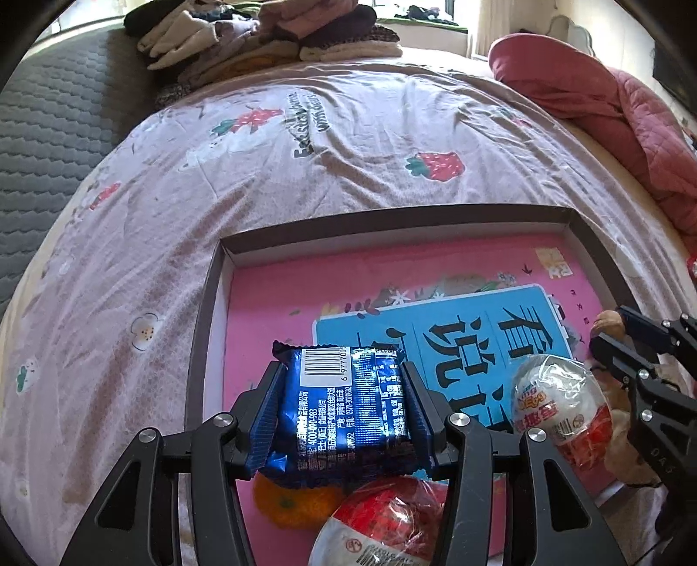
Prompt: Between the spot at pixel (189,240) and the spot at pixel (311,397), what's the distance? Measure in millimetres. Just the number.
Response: 180

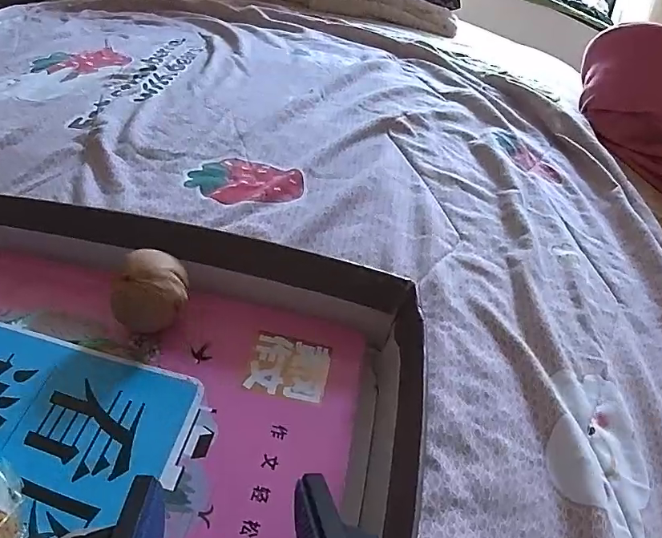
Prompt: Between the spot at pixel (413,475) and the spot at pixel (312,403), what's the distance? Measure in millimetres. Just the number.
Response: 55

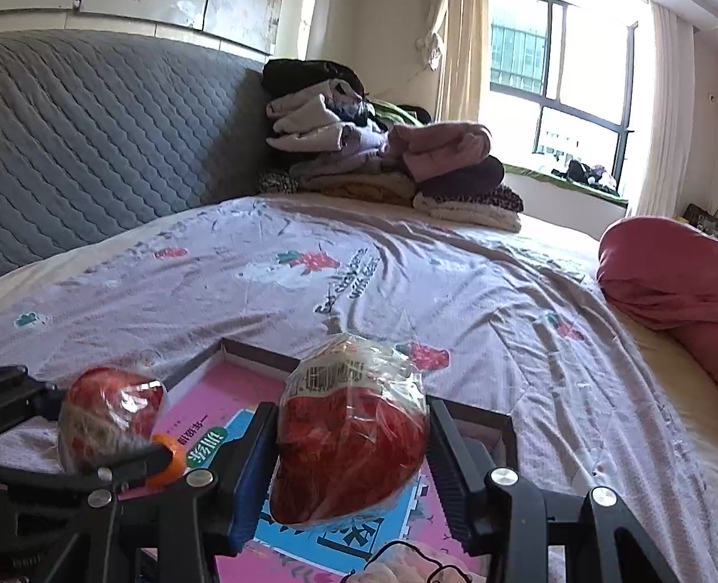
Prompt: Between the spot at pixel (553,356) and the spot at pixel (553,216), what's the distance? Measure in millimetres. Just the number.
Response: 2485

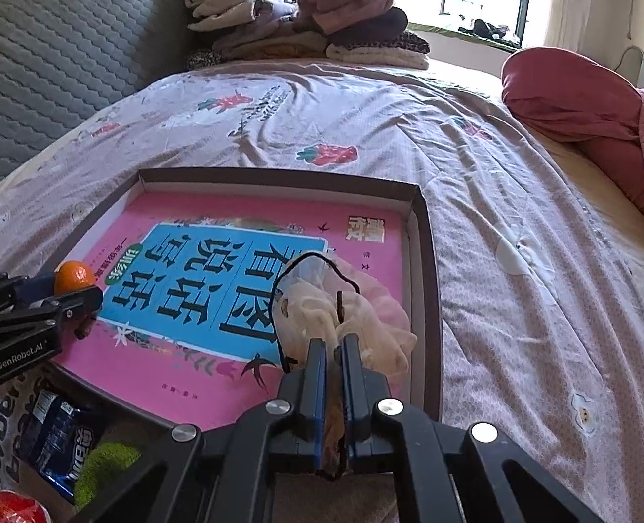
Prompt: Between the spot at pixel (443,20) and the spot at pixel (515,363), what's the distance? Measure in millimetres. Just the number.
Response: 3085

